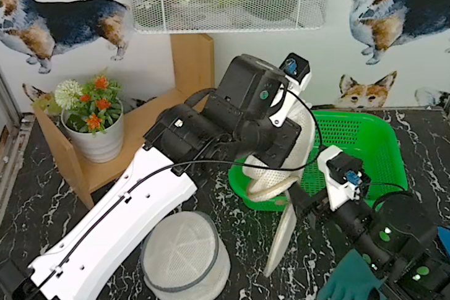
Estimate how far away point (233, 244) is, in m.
0.994
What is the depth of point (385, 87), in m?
1.237
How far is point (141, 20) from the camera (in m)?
0.913
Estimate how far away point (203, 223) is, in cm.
88.5
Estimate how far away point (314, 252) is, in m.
0.976
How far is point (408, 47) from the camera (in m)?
1.134
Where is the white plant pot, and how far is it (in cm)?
(98, 147), 98.9 cm
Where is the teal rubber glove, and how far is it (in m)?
(348, 287), 0.909 m
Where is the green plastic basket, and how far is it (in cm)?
(376, 145), 108.7 cm
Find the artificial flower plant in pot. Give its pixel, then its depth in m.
(91, 112), 0.942 m
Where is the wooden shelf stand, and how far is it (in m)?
(193, 74), 1.062 m
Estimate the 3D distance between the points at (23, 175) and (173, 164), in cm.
76.8
